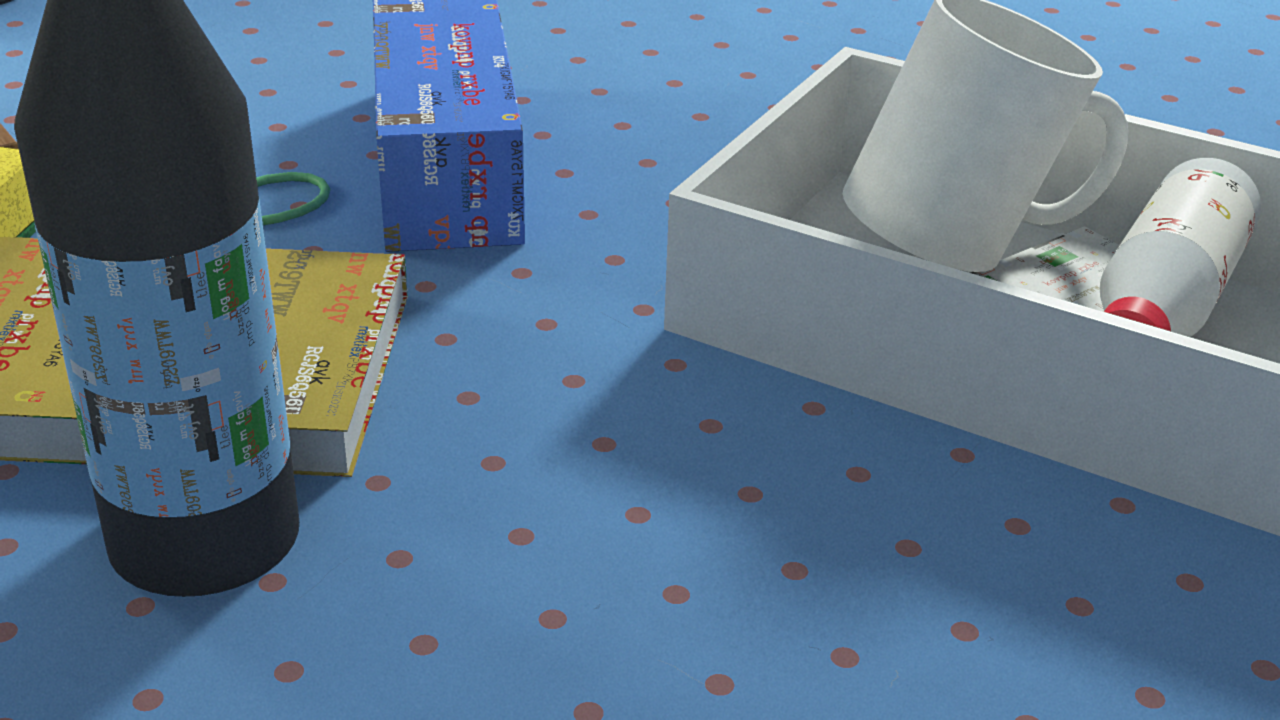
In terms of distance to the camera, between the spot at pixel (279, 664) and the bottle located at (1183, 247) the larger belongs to the bottle located at (1183, 247).
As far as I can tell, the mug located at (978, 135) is 71.7 centimeters from the camera.
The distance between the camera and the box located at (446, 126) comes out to 80.0 centimeters.
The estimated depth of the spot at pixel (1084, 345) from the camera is 66.0 centimeters.
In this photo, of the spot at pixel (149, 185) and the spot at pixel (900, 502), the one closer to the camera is the spot at pixel (149, 185).
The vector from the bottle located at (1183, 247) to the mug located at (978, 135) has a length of 10.3 centimeters.
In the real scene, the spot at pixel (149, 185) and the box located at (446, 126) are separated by 30.0 centimeters, point to point.
